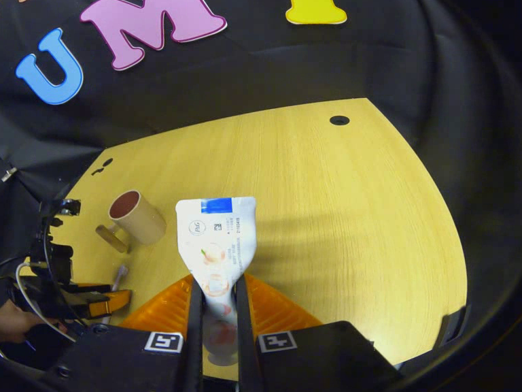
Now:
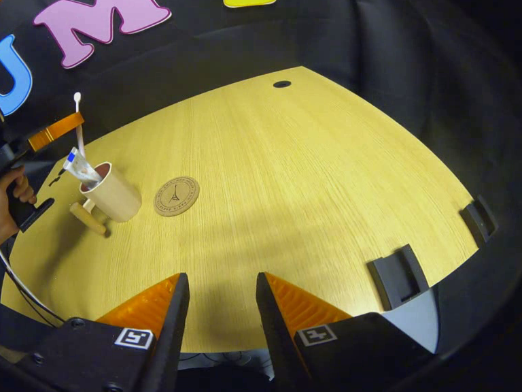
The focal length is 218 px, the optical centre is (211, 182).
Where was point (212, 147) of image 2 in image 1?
[244, 186]
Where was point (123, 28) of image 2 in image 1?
[174, 35]
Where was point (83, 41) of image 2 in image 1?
[133, 44]
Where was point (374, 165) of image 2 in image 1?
[391, 255]
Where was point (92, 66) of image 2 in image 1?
[142, 71]
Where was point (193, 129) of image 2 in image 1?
[234, 157]
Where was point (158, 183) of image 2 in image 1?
hidden
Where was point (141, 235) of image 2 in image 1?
[155, 261]
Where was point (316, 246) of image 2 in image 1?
hidden
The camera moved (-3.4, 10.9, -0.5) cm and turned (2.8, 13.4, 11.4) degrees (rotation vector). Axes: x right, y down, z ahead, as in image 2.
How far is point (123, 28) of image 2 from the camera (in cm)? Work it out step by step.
Match in image 1: (174, 35)
Lens distortion: too large to triangulate
Depth: about 43.6 cm
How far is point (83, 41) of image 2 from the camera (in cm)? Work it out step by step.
Match in image 1: (133, 44)
Lens distortion: too large to triangulate
Depth: about 43.0 cm
